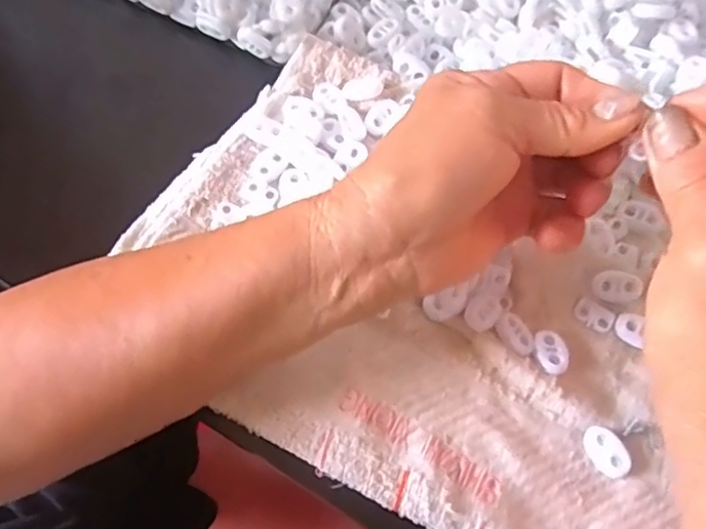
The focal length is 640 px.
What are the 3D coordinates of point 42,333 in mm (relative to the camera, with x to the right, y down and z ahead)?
(-125, 28, 245)

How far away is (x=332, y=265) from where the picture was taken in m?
0.250

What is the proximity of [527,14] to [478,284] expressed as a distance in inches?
6.74

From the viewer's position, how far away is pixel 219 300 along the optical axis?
24.5cm

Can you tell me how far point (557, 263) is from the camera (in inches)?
13.32

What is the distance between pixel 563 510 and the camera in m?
0.299

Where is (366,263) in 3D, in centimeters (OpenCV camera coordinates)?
(0.4, 0.0, 25.0)

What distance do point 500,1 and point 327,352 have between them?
233mm

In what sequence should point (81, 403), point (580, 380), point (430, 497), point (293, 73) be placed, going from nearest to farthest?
point (81, 403) → point (430, 497) → point (580, 380) → point (293, 73)

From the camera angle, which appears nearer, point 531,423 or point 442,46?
point 531,423

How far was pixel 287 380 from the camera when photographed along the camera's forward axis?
1.008ft

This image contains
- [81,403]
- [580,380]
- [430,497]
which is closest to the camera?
[81,403]

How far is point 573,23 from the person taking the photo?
38.2 centimetres

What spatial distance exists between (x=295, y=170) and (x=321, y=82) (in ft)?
0.196

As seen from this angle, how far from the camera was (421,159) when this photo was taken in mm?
242

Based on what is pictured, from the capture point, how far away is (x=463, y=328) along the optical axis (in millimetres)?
320

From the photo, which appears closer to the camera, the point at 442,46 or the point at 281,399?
the point at 281,399

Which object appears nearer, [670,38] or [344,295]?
[344,295]

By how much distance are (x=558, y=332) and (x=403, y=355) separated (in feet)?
0.256

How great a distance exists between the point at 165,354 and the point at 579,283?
20.9cm

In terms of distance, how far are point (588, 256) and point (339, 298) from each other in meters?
0.150

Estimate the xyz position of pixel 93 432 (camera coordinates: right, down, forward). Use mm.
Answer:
(-106, 68, 252)

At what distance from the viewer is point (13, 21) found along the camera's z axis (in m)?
0.400
